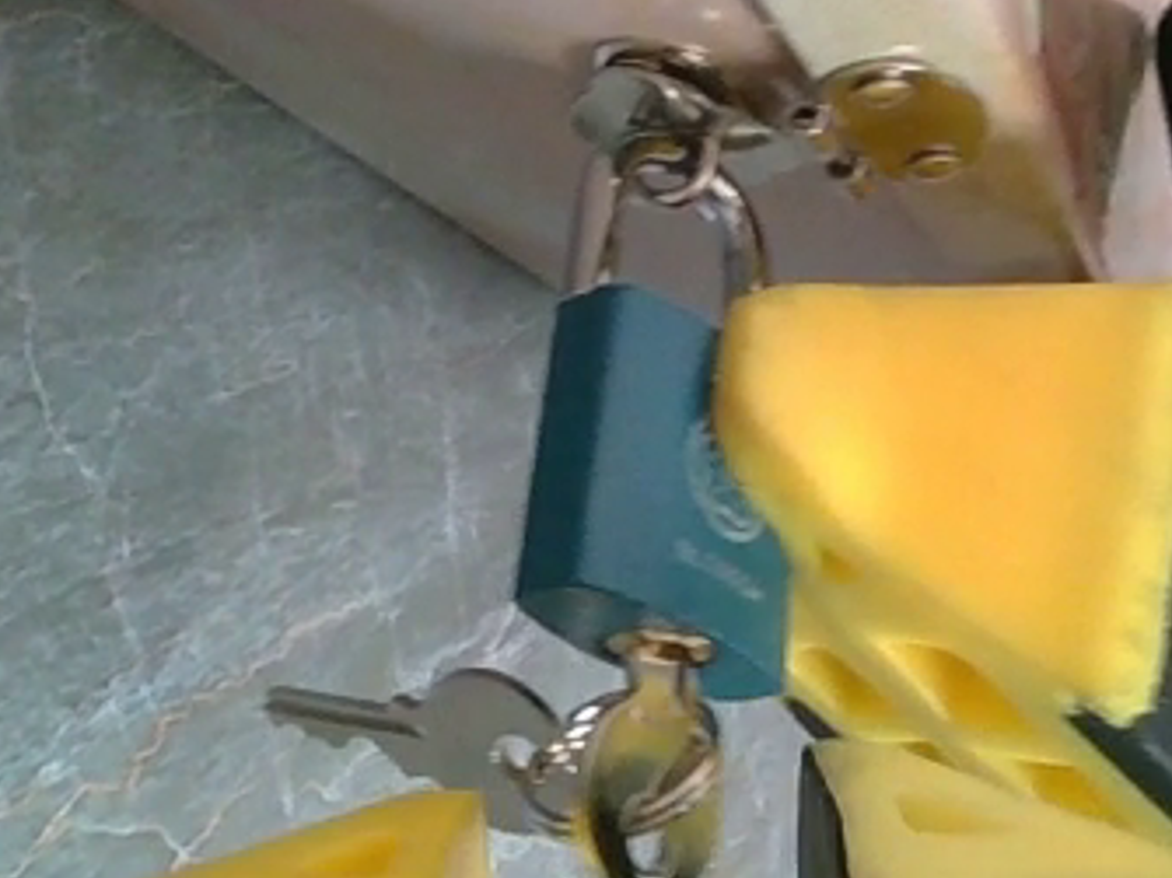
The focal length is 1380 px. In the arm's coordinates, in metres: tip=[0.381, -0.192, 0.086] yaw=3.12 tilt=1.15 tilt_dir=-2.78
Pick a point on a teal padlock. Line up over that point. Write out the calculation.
Teal padlock: at (634, 480)
Going straight down, the gripper lands at: (586, 805)
Gap right in the image ≈ 0.009 m
Gap up in the image ≈ 0.021 m
Image right, in the arm's axes = (cos(yaw), sin(yaw)) = (cos(3.12), sin(3.12)) = (-1.000, 0.022)
Image up, in the arm's axes = (-sin(yaw), cos(yaw)) = (-0.022, -1.000)
Move = gap right × image right + gap up × image up = 0.009 × (-1.000, 0.022) + 0.021 × (-0.022, -1.000) = (-0.009, -0.021) m
Goal = tip + move = (0.381, -0.192) + (-0.009, -0.021) = (0.372, -0.213) m
Length of the move = √((-0.009)² + (-0.021)²) = 0.023 m
Lined up already (within 0.02 m)? 0.023 ≥ 0.02, so no
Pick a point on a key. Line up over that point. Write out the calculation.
Key: at (659, 757)
Going straight down, the gripper lands at: (586, 805)
Gap right in the image ≈ 0.007 m
Gap up in the image ≈ 0.001 m
Image right, in the arm's axes = (cos(yaw), sin(yaw)) = (cos(3.12), sin(3.12)) = (-1.000, 0.022)
Image up, in the arm's axes = (-sin(yaw), cos(yaw)) = (-0.022, -1.000)
Move = gap right × image right + gap up × image up = 0.007 × (-1.000, 0.022) + 0.001 × (-0.022, -1.000) = (-0.007, -0.001) m
Goal = tip + move = (0.381, -0.192) + (-0.007, -0.001) = (0.374, -0.193) m
Length of the move = √((-0.007)² + (-0.001)²) = 0.007 m
Lined up already (within 0.02 m)? 0.007 < 0.02, so yes
